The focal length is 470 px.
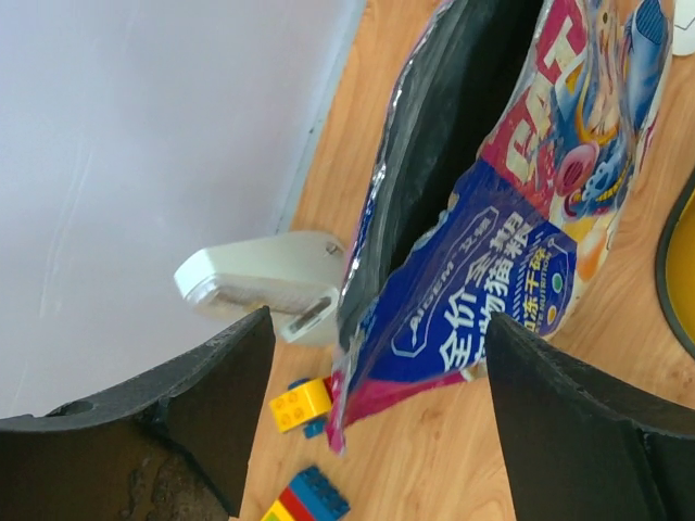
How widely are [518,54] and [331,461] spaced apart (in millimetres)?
464

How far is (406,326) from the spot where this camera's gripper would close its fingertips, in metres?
0.051

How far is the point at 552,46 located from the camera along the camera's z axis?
171 mm

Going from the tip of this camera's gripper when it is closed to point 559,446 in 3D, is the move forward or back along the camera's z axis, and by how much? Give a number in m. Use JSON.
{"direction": "back", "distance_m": 0.063}

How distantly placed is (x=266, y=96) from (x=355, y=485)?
43.0 centimetres

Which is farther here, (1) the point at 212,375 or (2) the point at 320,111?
(2) the point at 320,111

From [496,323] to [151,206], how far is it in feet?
1.286

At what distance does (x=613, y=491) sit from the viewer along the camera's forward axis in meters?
0.065

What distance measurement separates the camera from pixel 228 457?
107mm

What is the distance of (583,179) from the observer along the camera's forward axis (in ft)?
0.826

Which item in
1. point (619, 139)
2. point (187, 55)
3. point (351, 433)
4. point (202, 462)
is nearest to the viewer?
point (202, 462)

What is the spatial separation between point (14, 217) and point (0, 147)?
51 millimetres

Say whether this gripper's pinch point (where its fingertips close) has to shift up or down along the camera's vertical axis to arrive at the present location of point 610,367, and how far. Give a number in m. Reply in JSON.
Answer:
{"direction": "down", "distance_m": 0.075}

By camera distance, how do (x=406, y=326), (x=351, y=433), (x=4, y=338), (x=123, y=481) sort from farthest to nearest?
(x=351, y=433)
(x=4, y=338)
(x=406, y=326)
(x=123, y=481)

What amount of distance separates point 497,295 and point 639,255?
235mm

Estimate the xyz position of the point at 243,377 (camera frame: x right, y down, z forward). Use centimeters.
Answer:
(-2.5, 2.9, 11.8)

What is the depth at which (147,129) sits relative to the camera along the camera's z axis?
1.375 feet

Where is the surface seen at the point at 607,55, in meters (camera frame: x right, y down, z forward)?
(0.126, -0.099, 0.218)

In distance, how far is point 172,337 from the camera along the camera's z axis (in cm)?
51.7

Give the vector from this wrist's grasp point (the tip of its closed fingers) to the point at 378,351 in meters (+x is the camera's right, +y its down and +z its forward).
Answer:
(0.002, 0.017, 0.035)

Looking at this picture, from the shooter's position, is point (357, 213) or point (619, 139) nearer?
point (619, 139)

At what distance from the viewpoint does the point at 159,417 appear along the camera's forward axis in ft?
0.245

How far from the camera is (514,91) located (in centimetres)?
16.4

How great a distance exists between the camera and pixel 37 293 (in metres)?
0.390

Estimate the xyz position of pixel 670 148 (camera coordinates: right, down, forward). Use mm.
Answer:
(282, -98, 387)

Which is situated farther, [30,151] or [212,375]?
[30,151]

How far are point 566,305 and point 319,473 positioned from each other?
0.356 meters
